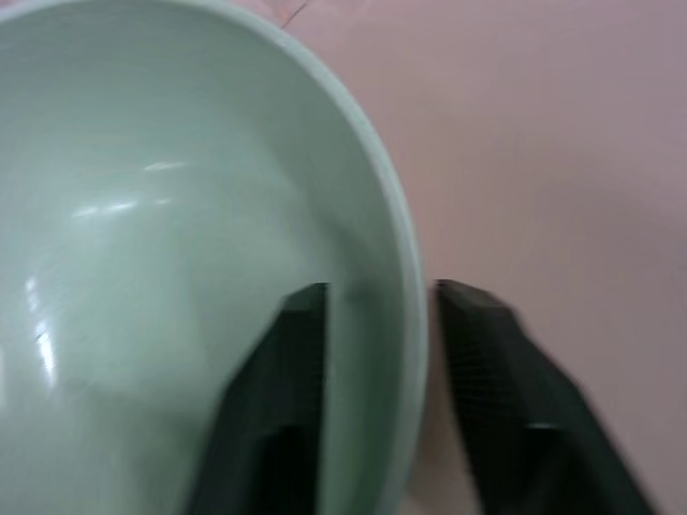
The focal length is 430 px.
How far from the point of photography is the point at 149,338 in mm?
114

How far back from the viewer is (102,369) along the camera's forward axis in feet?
0.370

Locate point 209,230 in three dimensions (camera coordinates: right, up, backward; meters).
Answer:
(-0.037, 0.008, -0.116)

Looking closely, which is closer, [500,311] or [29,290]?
[500,311]

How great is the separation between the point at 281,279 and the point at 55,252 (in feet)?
0.225

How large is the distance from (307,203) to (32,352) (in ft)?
0.281

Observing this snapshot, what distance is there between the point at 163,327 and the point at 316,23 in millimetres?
153

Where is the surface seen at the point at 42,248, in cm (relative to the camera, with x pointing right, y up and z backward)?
(-8.7, 0.3, -12.0)

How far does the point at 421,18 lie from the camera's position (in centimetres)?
16.3

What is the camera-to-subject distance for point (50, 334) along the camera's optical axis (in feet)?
0.378

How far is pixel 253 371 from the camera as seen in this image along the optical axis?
70mm

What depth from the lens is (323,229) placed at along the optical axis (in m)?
0.106

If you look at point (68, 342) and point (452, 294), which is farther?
point (68, 342)

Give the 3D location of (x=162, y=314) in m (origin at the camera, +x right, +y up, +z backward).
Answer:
(-0.050, -0.015, -0.115)

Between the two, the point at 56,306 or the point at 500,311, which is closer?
the point at 500,311

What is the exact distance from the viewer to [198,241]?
116 millimetres

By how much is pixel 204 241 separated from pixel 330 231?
1.45 inches

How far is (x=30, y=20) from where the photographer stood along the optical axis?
92 millimetres

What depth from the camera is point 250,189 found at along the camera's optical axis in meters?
0.115

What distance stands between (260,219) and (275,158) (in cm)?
1.7

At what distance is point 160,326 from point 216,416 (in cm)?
5.7
